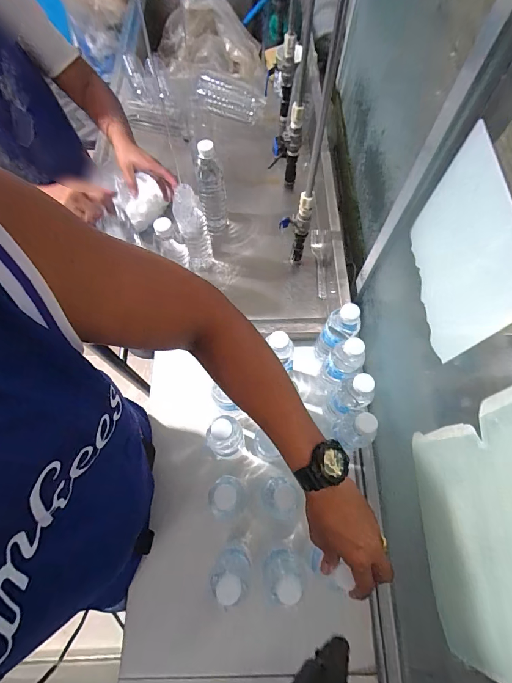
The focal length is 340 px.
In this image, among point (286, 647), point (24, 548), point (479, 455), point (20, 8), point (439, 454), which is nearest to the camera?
point (24, 548)

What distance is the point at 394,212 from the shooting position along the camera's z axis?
1.743ft

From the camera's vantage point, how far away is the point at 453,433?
0.384m

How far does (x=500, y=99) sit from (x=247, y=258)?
53.8 cm

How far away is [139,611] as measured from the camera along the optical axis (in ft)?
1.932

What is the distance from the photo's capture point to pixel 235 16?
4.053 feet

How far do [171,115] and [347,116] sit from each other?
0.462 metres

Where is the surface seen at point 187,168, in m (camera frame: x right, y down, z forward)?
(-0.193, -0.485, 0.966)

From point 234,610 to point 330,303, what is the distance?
2.005ft

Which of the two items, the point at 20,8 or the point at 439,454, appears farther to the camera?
the point at 20,8

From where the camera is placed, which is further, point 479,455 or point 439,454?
point 439,454

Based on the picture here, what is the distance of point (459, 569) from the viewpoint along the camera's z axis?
0.370 metres

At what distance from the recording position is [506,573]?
0.307 m

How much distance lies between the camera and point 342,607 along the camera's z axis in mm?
571

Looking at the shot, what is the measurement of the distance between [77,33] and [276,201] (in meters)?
1.074

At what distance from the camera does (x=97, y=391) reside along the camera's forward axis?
0.299m

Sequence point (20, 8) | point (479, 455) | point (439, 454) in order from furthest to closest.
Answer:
1. point (20, 8)
2. point (439, 454)
3. point (479, 455)

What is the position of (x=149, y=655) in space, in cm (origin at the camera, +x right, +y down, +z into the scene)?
(-17.3, 51.2, 56.0)

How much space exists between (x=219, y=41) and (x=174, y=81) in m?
0.343

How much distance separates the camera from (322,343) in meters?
0.676

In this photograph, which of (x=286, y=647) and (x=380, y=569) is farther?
(x=286, y=647)

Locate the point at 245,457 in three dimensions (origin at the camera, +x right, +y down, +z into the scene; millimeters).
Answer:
(-21, 228, 679)

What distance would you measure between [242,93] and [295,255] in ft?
1.736
